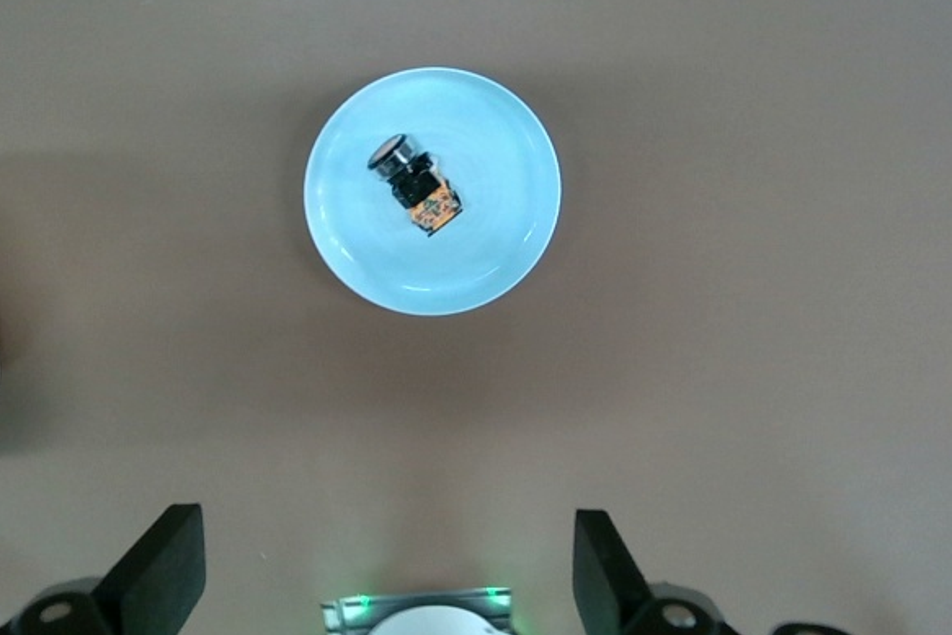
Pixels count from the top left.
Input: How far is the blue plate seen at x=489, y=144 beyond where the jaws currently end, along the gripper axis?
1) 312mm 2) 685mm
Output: 1
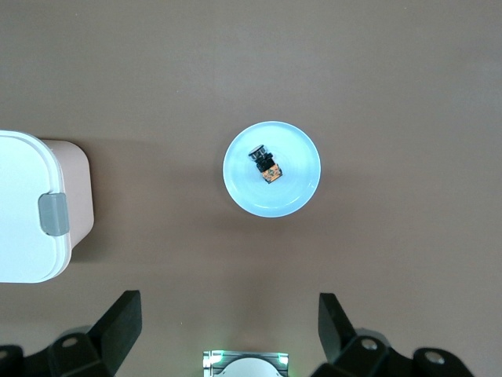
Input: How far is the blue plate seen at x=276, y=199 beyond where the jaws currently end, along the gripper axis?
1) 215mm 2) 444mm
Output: 2
